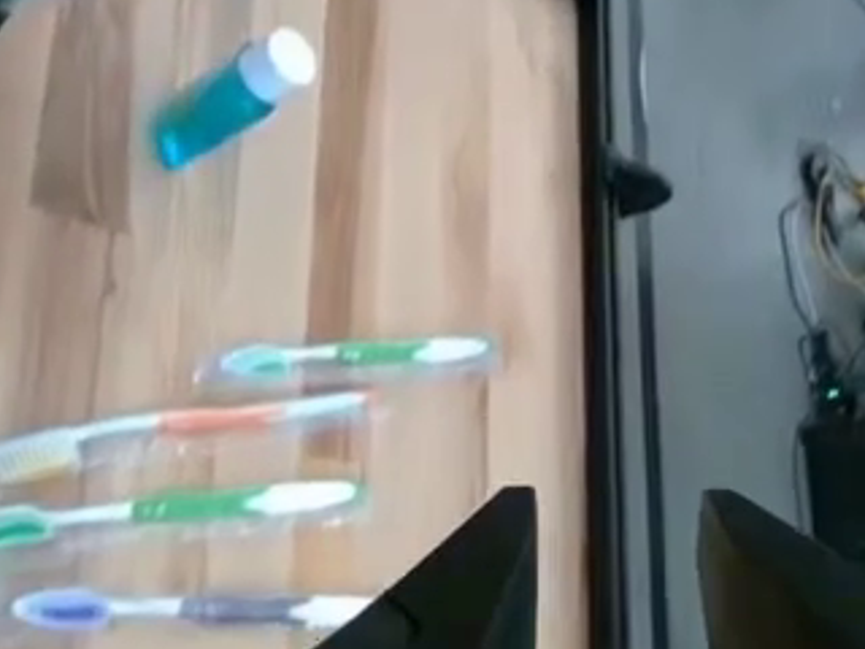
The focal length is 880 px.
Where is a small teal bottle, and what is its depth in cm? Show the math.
Pixel: (239, 90)
Opposite edges: (214, 72), (250, 125)
Size in pixels = sqrt((250 - 214)^2 + (125 - 72)^2) = 64 px
True size ≈ 2.5 cm
Distance = focal length * true size / size in pixels = 880 * 2.5 / 64 = 34.4 cm
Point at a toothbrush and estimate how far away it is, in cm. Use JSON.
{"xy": [33, 455], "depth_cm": 32.1}
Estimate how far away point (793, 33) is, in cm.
353.7
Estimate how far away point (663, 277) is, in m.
2.491
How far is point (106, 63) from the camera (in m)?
0.373
